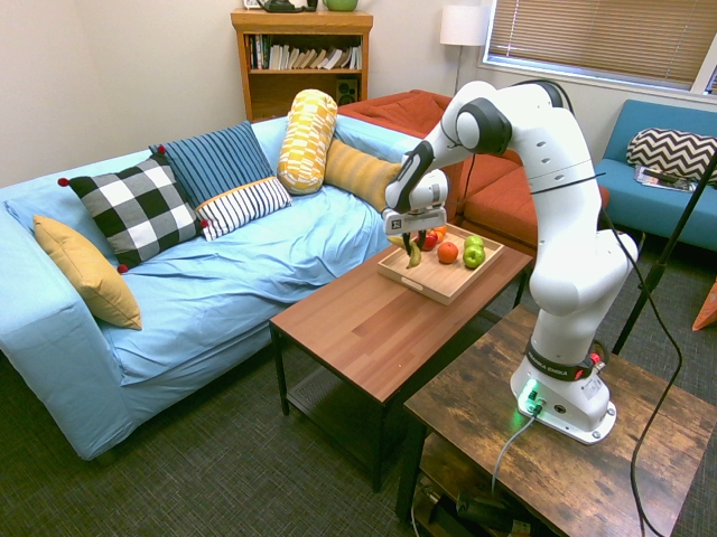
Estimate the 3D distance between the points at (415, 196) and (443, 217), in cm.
24.4
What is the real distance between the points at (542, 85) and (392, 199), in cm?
46.1
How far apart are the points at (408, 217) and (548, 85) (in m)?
0.590
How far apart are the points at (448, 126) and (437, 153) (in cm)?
7.0
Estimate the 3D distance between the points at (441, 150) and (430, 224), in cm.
39.3
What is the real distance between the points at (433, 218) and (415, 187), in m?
0.278
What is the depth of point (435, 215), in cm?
137.5
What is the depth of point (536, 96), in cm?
82.0
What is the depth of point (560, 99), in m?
0.842
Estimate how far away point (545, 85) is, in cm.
84.0
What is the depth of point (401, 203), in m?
1.169
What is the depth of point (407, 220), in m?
1.365
